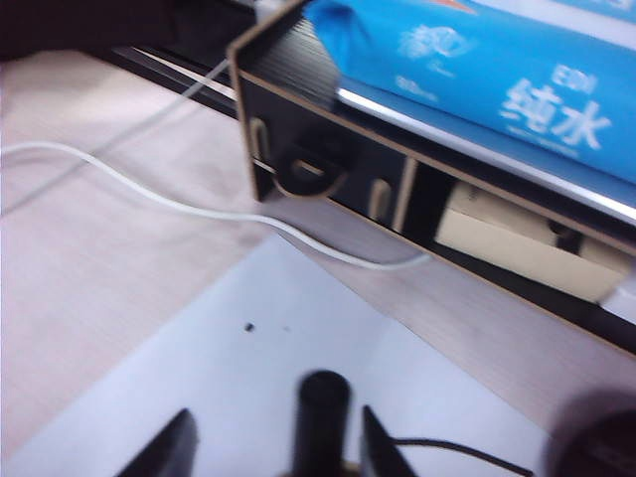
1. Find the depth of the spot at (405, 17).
18.0 cm
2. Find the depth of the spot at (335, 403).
11.2 cm
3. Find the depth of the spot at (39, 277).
29.1 cm
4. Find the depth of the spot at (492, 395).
25.2 cm
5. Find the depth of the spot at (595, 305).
23.8 cm
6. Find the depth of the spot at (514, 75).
17.0 cm
